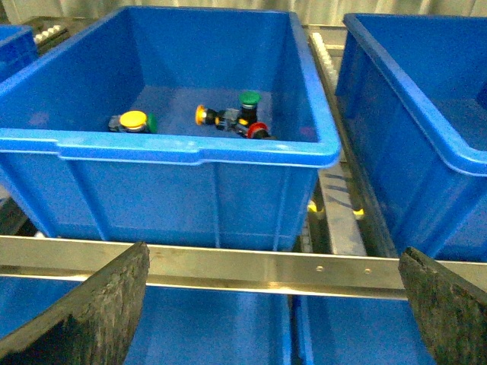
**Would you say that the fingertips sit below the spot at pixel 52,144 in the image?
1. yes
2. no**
1. yes

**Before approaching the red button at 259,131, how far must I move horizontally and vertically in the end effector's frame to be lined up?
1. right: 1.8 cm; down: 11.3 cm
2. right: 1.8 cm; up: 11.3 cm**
1. right: 1.8 cm; down: 11.3 cm

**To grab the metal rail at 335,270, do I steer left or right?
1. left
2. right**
2. right

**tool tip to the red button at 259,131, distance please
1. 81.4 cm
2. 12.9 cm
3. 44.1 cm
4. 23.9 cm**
3. 44.1 cm

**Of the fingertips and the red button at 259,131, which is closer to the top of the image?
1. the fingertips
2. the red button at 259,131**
2. the red button at 259,131

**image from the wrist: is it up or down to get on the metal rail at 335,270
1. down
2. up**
1. down

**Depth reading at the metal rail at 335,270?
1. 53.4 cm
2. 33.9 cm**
2. 33.9 cm

